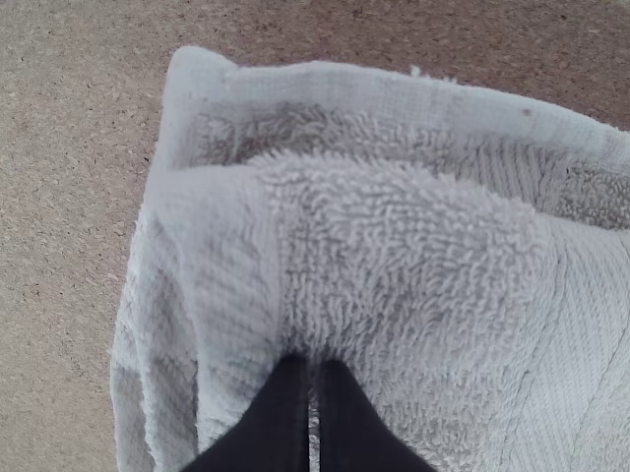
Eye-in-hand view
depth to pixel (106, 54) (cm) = 11.6
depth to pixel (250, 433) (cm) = 6.2
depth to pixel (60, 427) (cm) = 14.2
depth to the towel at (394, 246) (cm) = 9.8
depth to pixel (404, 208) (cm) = 9.8
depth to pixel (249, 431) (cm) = 6.3
